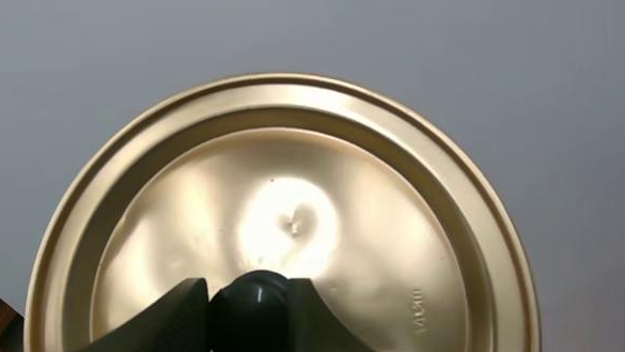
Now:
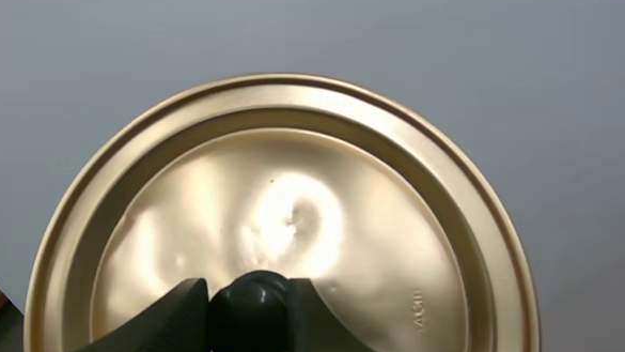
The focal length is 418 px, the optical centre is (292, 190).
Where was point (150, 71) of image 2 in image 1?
[112, 28]
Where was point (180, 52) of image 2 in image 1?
[145, 0]
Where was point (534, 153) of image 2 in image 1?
[597, 93]
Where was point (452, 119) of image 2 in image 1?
[493, 58]
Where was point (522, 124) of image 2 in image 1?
[584, 57]
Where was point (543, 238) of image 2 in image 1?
[605, 196]
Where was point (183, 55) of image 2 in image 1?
[149, 3]
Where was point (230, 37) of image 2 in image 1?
out of view
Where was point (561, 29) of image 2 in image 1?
out of view
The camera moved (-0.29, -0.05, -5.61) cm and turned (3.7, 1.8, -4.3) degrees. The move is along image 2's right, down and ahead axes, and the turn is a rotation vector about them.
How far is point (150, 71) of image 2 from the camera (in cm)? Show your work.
Match in image 1: (112, 28)
Lens distortion: small
Without the rotation = (112, 28) rotated by (-3.7, -1.8, 4.3) degrees = (112, 43)
Shift in x = 112 - 150 = -38 px
Pixels from centre = 112 - 292 = -180 px
Depth = (focal length × move right - pixels from centre × move ahead) / shift = (418 × (-0.29) - (-180) × (-5.61)) / (-38) = (-121.22 - 1009.8) / (-38) = -1131.02 / (-38) = 29.8 cm
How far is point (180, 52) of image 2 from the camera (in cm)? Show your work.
Match in image 1: (145, 0)
Lens distortion: small
Without the rotation = (145, 0) rotated by (-3.7, -1.8, 4.3) degrees = (148, 19)
Shift in y = 19 - 52 = -33 px
Pixels from centre = 19 - 190 = -171 px
Depth = (focal length × move down - pixels from centre × move ahead) / shift = (418 × (-0.05) - (-171) × (-5.61)) / (-33) = (-20.9 - 959.31) / (-33) = -980.21 / (-33) = 29.7 cm
